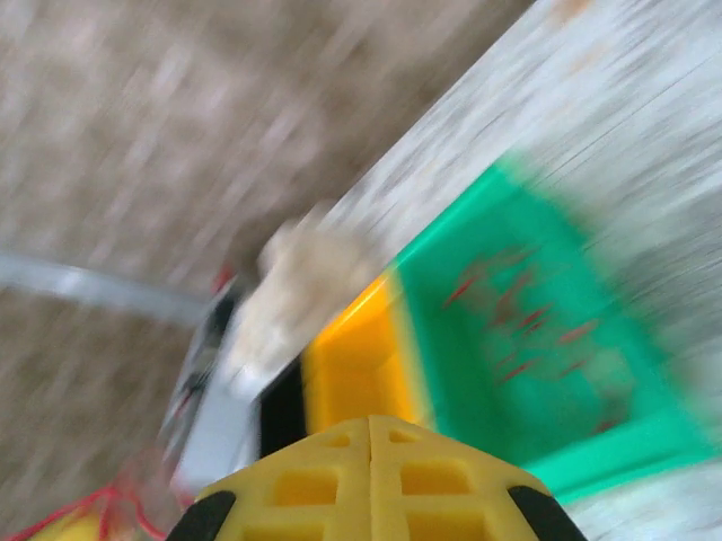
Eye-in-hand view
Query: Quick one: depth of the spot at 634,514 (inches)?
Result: 9.0 in
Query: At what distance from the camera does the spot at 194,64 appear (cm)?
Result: 47.1 cm
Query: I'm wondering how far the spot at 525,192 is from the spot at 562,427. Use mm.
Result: 146 mm
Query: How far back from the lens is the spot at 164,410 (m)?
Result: 0.796 m
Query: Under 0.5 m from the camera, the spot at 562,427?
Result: yes
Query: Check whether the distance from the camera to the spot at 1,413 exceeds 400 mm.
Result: yes
